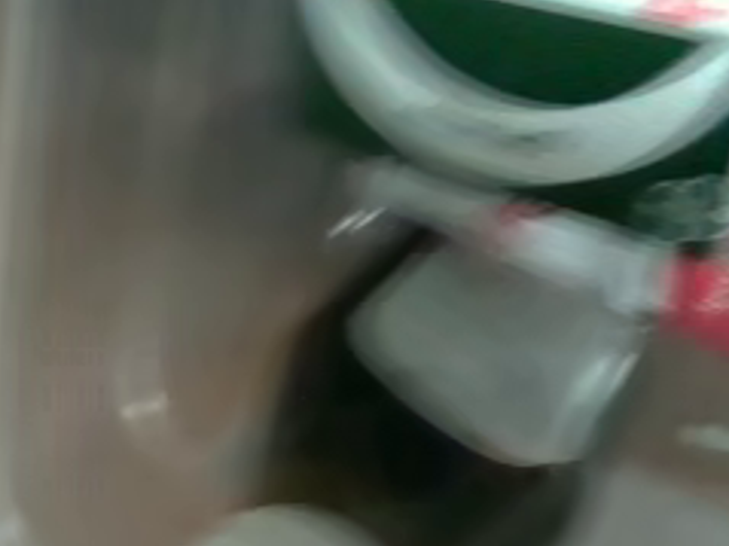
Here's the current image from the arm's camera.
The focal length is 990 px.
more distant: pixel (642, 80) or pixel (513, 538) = pixel (513, 538)
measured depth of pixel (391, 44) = 0.12 m
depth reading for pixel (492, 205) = 0.13 m
